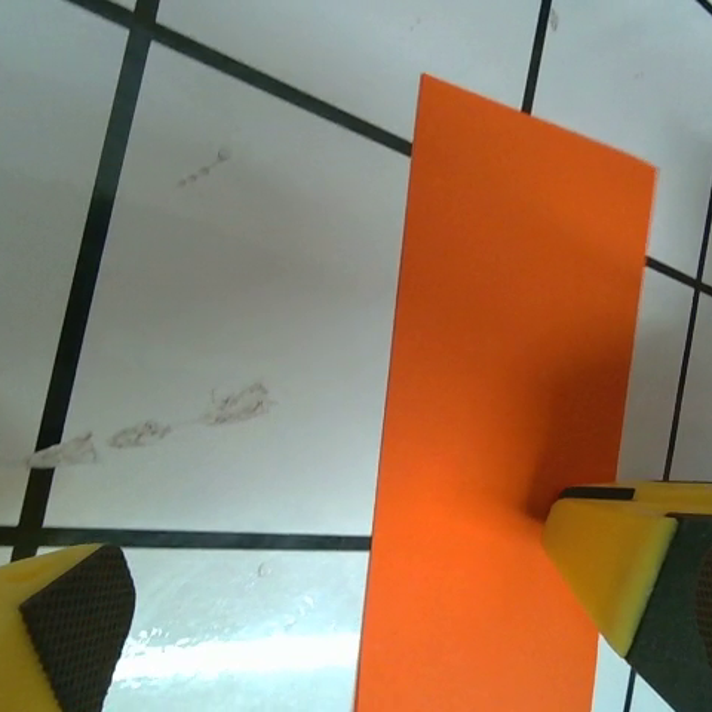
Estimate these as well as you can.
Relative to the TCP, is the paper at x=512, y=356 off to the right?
yes
